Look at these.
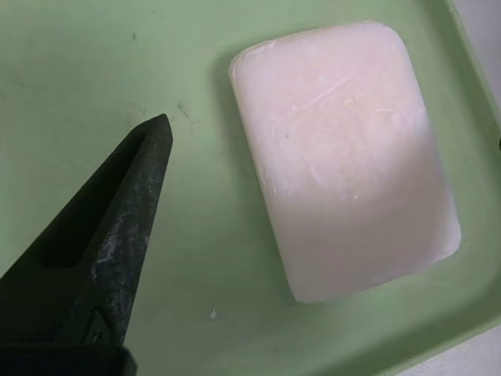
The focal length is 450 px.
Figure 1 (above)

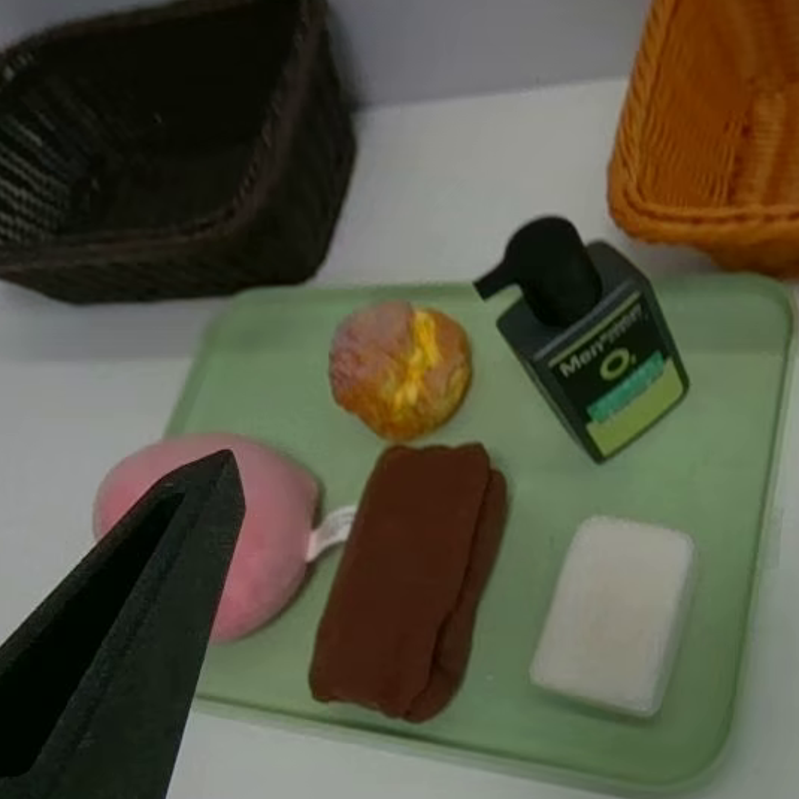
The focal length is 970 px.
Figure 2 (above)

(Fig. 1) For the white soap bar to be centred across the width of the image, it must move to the left.
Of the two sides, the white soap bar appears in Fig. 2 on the right.
